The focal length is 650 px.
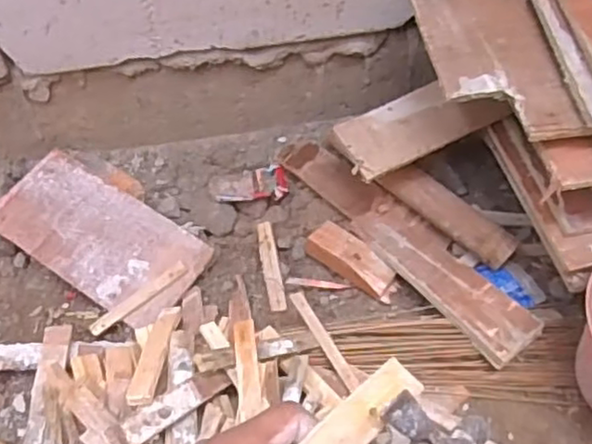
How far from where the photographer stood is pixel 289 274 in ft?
3.317

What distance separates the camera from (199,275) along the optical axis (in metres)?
0.999

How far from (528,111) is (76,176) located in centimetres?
67.4

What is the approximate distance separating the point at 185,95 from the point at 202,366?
0.506 metres

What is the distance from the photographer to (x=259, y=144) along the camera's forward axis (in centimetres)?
115.1

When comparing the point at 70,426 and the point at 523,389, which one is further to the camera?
the point at 523,389

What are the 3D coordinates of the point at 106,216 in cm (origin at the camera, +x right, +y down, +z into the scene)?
(-29.3, -0.9, 101.0)

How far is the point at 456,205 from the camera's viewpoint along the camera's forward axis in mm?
1024

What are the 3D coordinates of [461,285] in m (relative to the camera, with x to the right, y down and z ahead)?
(0.242, 0.092, 0.957)

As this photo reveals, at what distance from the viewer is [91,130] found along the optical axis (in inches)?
42.88

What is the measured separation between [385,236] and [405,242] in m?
0.033

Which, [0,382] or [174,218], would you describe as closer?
[0,382]

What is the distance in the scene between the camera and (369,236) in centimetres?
102.1

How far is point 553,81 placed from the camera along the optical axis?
0.839 m

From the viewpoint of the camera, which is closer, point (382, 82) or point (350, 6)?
point (350, 6)

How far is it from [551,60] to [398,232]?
33.1cm

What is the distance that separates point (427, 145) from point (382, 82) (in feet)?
0.681

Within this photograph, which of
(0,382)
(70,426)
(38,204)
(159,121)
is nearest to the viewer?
(70,426)

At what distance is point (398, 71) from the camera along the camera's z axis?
1.130 metres

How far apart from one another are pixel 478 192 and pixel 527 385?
1.186ft

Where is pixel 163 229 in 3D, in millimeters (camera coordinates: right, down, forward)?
(-204, 11, 1008)

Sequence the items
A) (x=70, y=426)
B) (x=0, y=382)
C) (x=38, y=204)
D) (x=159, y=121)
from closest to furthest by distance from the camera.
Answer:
(x=70, y=426), (x=0, y=382), (x=38, y=204), (x=159, y=121)

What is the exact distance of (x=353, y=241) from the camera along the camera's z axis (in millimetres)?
1017
